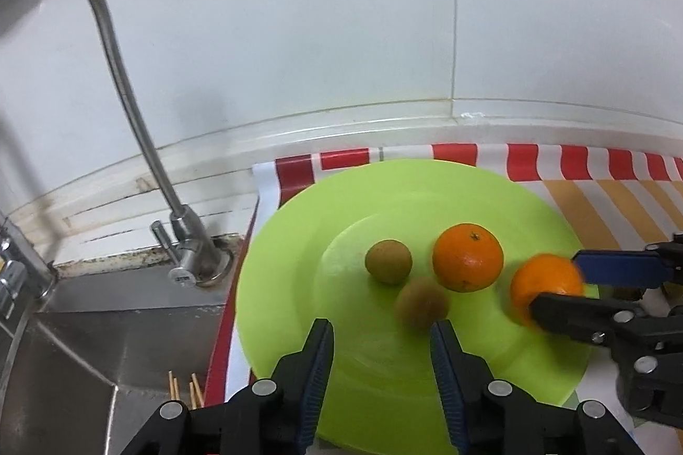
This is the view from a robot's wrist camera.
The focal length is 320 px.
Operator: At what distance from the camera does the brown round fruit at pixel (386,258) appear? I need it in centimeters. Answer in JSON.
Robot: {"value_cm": 17.9}
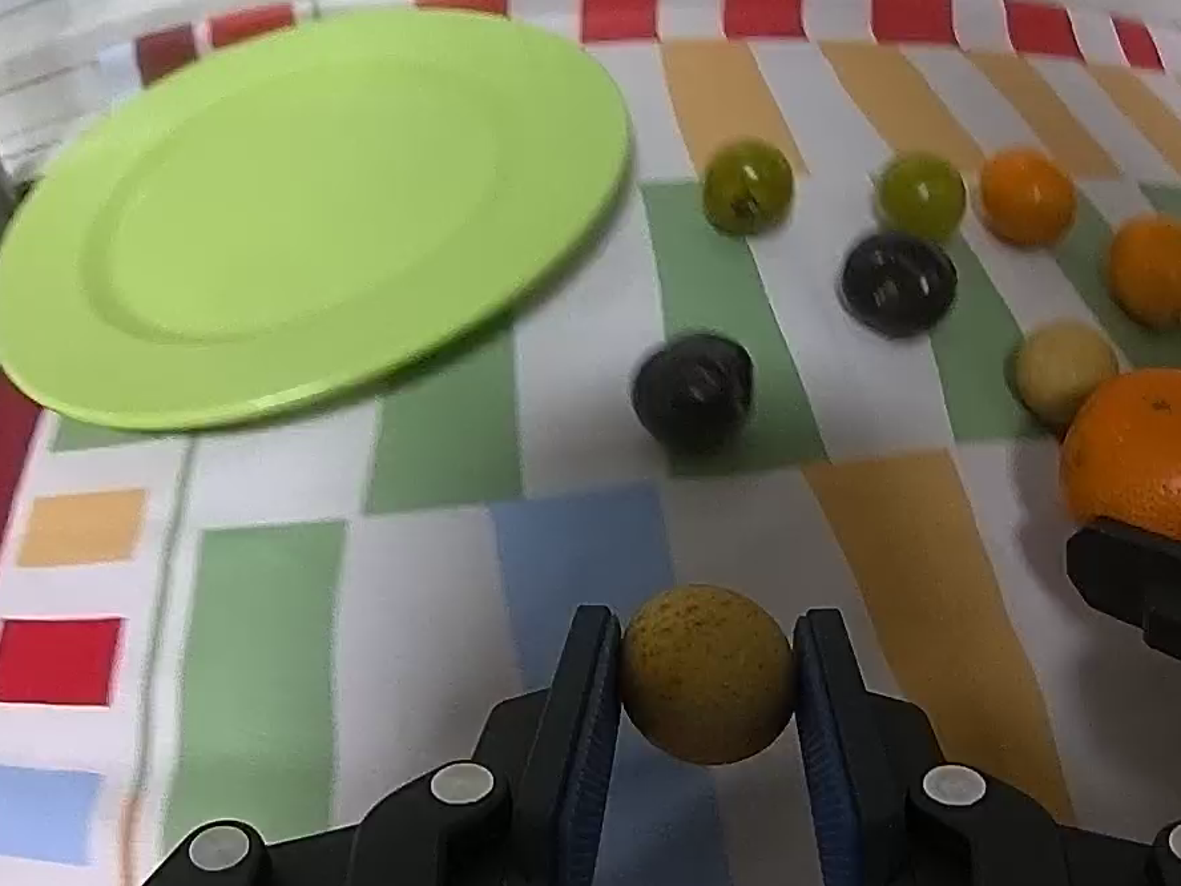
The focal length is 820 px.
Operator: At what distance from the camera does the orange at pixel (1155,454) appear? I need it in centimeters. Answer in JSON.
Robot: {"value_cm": 13.7}
